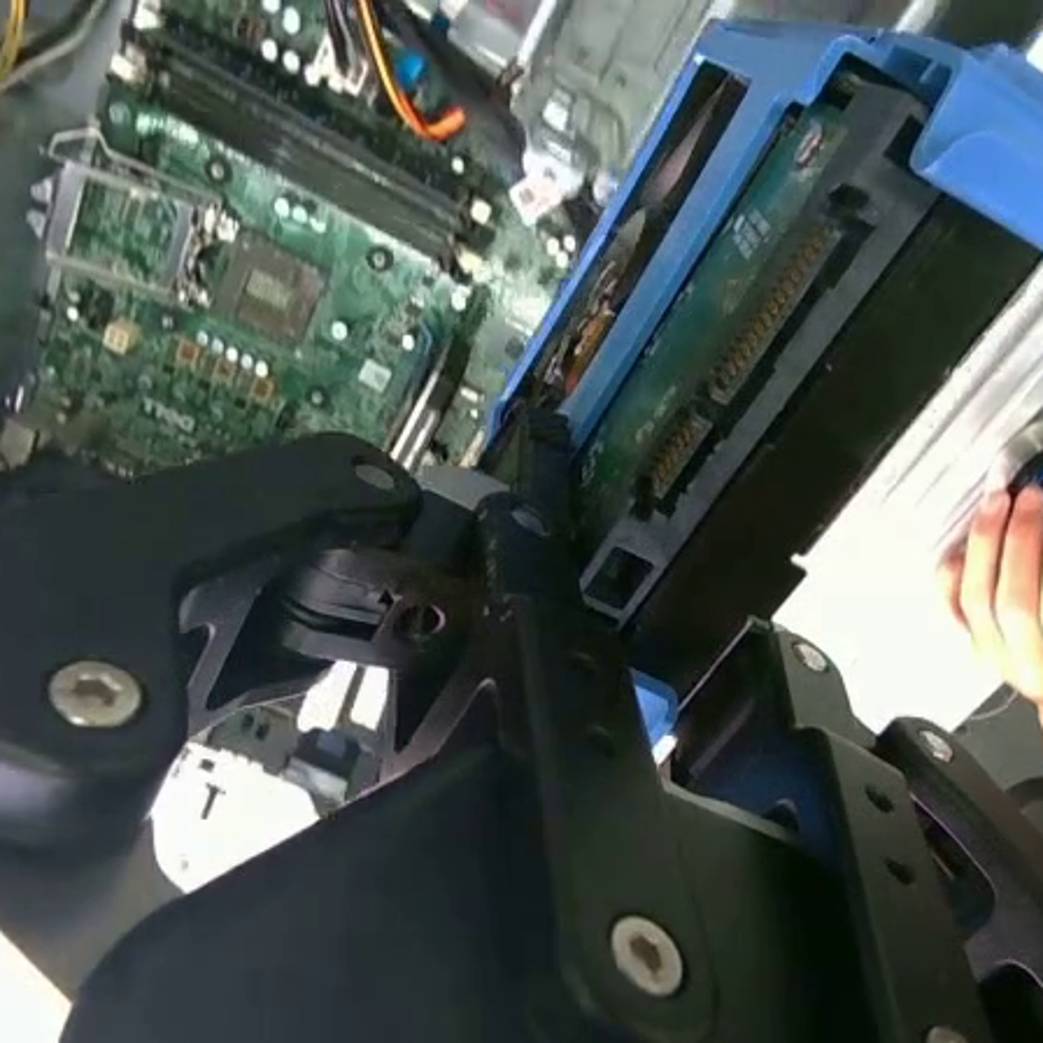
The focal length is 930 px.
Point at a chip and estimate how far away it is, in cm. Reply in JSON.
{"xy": [268, 292], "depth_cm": 41.2}
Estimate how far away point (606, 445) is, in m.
0.138
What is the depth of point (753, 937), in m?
0.077
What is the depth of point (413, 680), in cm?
10.8
